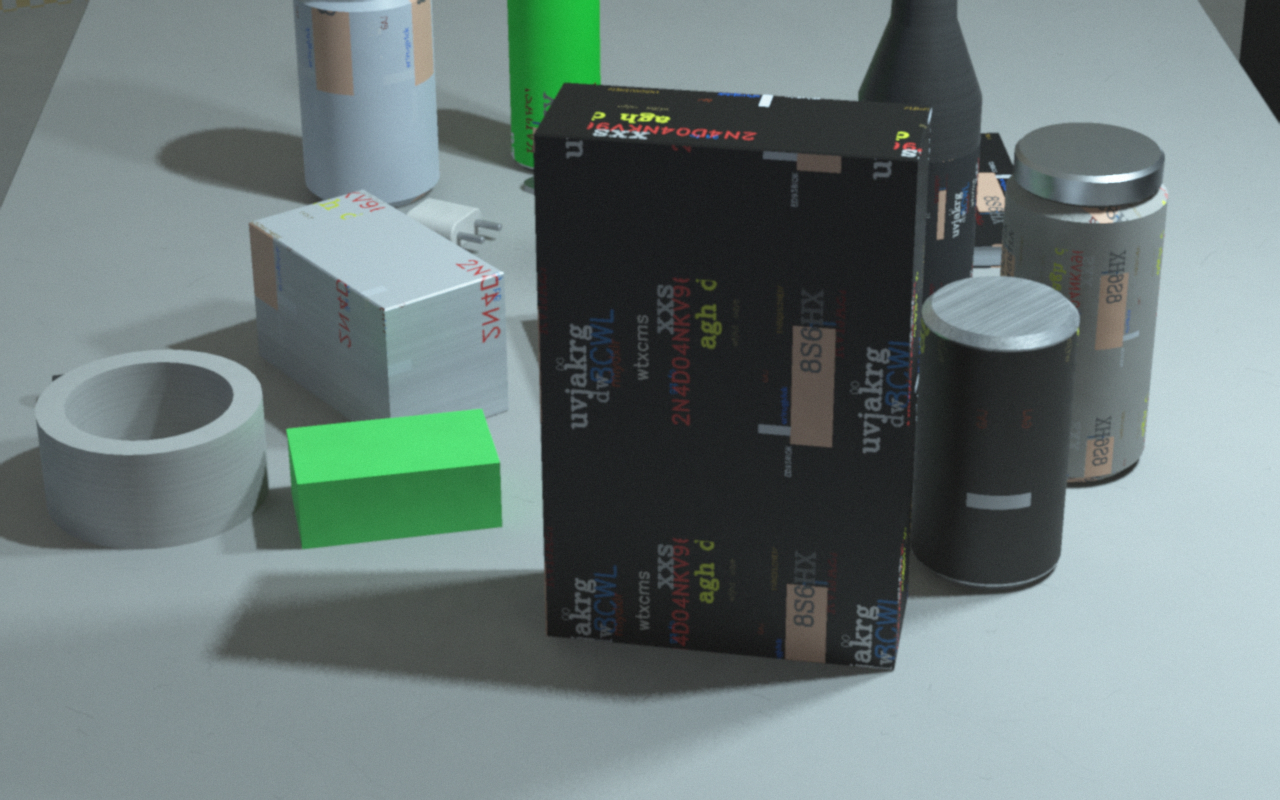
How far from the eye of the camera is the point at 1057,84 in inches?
66.04

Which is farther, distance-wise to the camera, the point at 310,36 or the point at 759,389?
the point at 310,36

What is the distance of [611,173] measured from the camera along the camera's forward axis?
1.015 metres

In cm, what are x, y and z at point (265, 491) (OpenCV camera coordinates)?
(-17.2, 4.2, 122.3)

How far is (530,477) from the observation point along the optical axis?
124.0 cm

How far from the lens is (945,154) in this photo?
50.14 inches

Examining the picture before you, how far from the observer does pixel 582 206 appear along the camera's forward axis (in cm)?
102.4

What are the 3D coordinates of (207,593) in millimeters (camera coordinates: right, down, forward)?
(-187, 84, 1152)

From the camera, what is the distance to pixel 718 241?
1020mm

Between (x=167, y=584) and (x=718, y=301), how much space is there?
292mm

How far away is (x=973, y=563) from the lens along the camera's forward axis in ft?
3.746

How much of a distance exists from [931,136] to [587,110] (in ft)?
0.927

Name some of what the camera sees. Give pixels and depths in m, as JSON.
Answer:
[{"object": "can", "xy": [993, 431], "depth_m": 1.111}, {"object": "jar", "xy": [1099, 263], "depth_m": 1.174}]

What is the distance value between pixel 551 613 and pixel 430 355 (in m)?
0.189

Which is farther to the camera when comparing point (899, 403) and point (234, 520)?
point (234, 520)

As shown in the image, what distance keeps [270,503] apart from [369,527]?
0.198 feet

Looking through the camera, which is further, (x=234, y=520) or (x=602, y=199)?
(x=234, y=520)

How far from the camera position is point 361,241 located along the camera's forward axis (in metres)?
1.294
